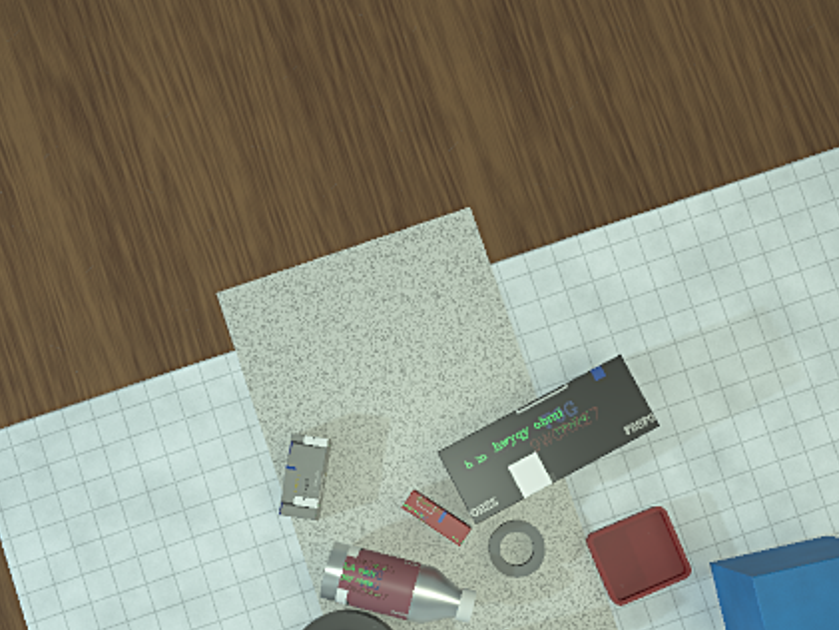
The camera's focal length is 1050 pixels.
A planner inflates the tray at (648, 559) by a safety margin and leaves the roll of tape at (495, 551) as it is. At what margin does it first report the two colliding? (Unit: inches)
1.6
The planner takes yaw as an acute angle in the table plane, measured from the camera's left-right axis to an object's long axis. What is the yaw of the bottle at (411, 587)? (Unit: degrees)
15
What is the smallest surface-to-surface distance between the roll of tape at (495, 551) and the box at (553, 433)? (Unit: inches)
0.5
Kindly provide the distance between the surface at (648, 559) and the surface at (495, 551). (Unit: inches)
5.8
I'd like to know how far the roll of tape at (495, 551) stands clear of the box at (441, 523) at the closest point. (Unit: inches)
0.8
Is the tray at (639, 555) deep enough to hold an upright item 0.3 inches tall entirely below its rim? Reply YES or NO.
YES
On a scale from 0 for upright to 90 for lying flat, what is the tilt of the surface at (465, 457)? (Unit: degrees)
90
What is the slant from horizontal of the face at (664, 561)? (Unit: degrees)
0
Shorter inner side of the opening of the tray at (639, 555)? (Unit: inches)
2.5
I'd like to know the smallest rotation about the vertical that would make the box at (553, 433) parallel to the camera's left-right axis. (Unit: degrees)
28
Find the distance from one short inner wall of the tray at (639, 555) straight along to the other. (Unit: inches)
2.8
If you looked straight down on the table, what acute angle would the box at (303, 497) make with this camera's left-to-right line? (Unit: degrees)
81
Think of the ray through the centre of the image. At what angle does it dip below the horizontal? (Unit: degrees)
81
